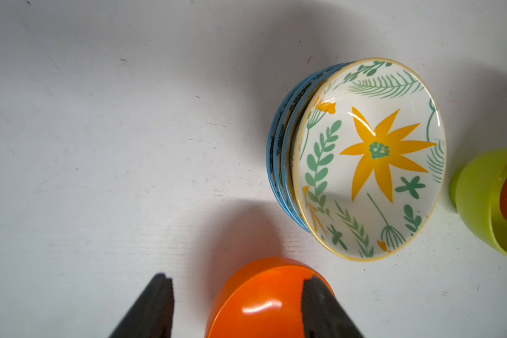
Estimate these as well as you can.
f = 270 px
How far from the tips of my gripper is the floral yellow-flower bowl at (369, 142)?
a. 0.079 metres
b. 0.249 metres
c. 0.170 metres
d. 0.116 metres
c. 0.170 metres
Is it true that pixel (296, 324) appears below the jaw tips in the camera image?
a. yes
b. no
a. yes
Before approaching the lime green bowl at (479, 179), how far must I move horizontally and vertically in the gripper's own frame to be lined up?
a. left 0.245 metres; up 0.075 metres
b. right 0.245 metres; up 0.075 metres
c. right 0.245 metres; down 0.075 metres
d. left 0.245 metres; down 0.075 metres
c. right 0.245 metres; down 0.075 metres
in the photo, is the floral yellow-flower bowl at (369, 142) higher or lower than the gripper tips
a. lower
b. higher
b. higher
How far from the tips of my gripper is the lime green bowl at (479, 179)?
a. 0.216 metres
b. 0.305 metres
b. 0.305 metres
